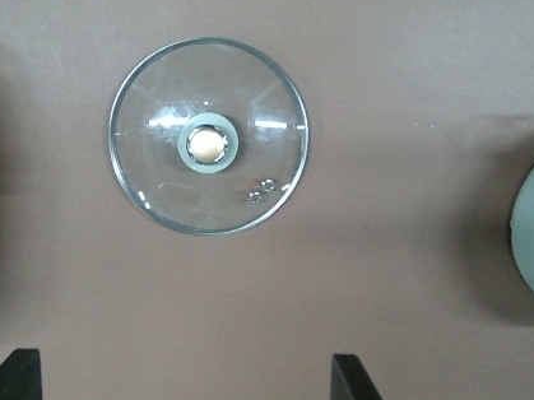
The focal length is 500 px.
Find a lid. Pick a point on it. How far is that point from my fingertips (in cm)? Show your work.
Where the fingertips would meet: at (187, 380), depth: about 16.4 cm
Lid: at (209, 119), depth: about 56.1 cm
Forward = object depth - fingertip depth = 56.1 - 16.4 = 39.7 cm
Right of the fingertips: about 0.1 cm
Down from the fingertips: about -14.7 cm
Distance = sqrt(forward^2 + right^2 + down^2) = sqrt(39.7^2 + 0.1^2 + (-14.7)^2) = 42.3 cm
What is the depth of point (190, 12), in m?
0.57
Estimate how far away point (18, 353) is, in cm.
15.3
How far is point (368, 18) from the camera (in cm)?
57.2
